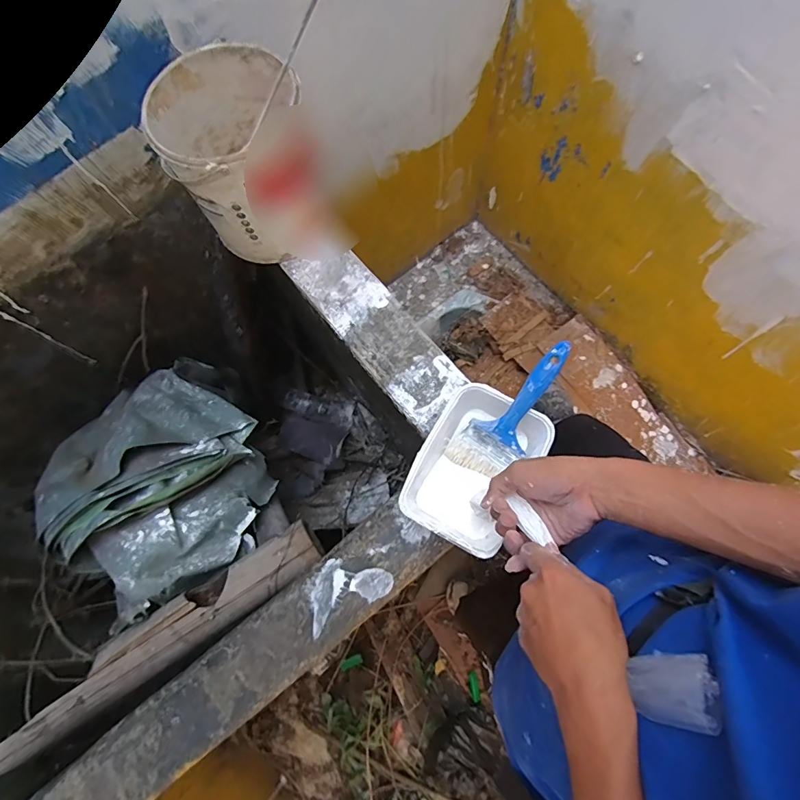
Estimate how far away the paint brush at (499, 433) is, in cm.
49.1
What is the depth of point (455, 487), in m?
0.481
